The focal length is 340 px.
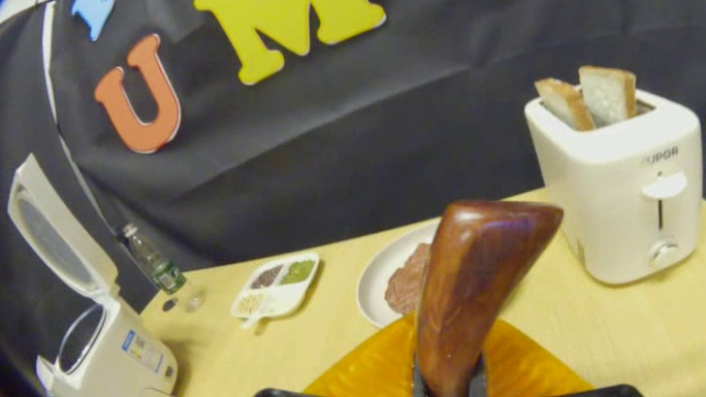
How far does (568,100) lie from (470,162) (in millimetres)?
423

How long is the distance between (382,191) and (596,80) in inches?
20.75

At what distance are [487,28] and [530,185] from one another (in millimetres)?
384

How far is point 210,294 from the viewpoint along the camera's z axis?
0.648 meters

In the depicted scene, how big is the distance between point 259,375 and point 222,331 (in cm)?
16.6

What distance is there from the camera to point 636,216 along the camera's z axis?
0.183 metres

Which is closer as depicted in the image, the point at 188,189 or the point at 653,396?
the point at 653,396

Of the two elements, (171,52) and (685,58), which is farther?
(171,52)

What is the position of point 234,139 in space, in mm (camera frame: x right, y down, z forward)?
(-286, -149, 745)

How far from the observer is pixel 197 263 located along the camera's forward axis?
2.855ft

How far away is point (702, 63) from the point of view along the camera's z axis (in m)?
0.340

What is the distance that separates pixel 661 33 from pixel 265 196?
3.238 feet

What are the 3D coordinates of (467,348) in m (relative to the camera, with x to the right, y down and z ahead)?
(0.028, 0.046, 0.077)

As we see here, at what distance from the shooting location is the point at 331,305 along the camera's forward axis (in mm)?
438

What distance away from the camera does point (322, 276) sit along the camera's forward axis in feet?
1.708

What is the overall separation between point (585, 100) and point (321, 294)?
0.451 metres

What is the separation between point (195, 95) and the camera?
70.2 centimetres

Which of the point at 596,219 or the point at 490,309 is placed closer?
the point at 490,309

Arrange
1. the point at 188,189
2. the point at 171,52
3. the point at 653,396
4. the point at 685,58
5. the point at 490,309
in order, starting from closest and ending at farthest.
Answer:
the point at 490,309, the point at 653,396, the point at 685,58, the point at 171,52, the point at 188,189

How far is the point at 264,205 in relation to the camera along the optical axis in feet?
2.650

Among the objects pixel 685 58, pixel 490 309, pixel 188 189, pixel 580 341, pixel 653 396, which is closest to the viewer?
pixel 490 309

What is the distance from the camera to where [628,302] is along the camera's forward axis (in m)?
0.205

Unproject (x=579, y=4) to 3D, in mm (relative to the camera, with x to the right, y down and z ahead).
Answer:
(402, -428, 420)
